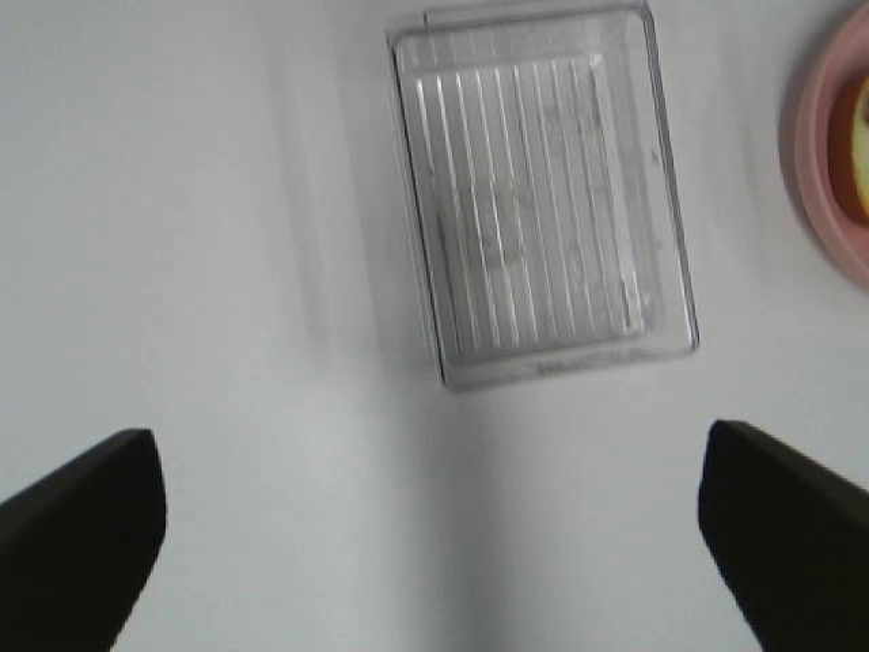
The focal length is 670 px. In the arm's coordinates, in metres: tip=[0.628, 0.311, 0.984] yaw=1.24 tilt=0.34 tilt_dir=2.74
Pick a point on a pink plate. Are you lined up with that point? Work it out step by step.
Pink plate: pixel (846, 55)
Spot straight below the gripper: (410, 339)
Offset right in the image ≈ 0.240 m
Offset up in the image ≈ 0.164 m
Image right, in the arm's axes = (cos(yaw), sin(yaw)) = (cos(1.24), sin(1.24)) = (0.325, 0.946)
Image up, in the arm's axes = (-sin(yaw), cos(yaw)) = (-0.946, 0.325)
Move = offset right × image right + offset up × image up = 0.240 × (0.325, 0.946) + 0.164 × (-0.946, 0.325) = (-0.077, 0.280) m
New position = tip + move = (0.628, 0.311) + (-0.077, 0.280) = (0.551, 0.591) m
Distance to move = √((-0.077)² + 0.280²) = 0.290 m
Lined up (within 0.02 m)? 0.290 ≥ 0.02, so no
